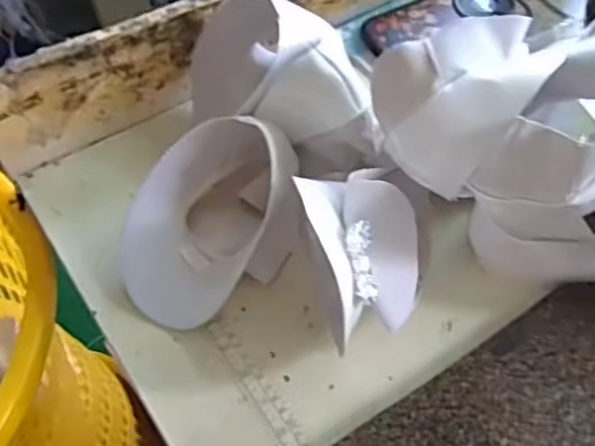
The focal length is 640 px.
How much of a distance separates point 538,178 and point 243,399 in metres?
0.24

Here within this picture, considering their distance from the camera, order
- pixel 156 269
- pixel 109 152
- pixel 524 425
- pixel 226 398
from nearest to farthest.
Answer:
pixel 524 425 < pixel 226 398 < pixel 156 269 < pixel 109 152

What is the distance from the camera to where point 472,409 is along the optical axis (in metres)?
0.40

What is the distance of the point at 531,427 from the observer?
39.1cm

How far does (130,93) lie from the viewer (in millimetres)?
585

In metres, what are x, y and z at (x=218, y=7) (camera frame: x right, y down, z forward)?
(-0.064, -0.184, 0.571)

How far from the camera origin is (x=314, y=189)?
41.8 cm

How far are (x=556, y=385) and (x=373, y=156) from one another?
0.21 metres

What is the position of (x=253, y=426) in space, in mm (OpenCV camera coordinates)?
(-27, 136, 426)

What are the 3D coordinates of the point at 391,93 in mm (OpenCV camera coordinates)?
(63, -83, 416)

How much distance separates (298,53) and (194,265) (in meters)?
0.17

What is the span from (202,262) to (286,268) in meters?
0.06

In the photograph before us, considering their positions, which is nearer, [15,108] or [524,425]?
[524,425]

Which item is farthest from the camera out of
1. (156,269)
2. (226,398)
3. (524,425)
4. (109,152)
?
(109,152)

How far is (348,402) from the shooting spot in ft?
1.42

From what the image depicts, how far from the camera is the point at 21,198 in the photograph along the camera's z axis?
58.6 cm

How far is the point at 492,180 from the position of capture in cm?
39.1

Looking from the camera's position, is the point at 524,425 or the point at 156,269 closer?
the point at 524,425

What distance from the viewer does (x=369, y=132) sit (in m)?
0.47

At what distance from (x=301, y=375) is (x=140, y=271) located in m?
0.15

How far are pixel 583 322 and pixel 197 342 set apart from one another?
0.900 feet

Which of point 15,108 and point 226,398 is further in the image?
point 15,108

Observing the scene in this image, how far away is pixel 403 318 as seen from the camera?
1.414ft
